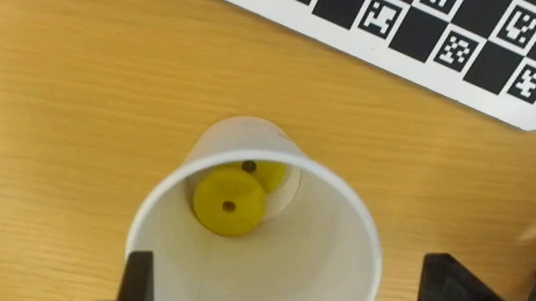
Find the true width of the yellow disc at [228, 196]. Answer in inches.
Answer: 1.5
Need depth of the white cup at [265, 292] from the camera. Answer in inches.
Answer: 8.9
